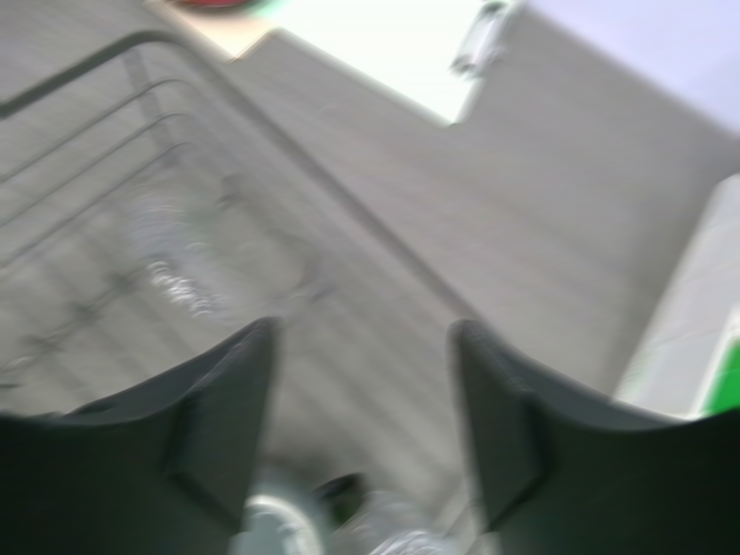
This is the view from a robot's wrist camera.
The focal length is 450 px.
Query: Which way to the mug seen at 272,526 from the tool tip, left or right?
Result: From what I can see, left.
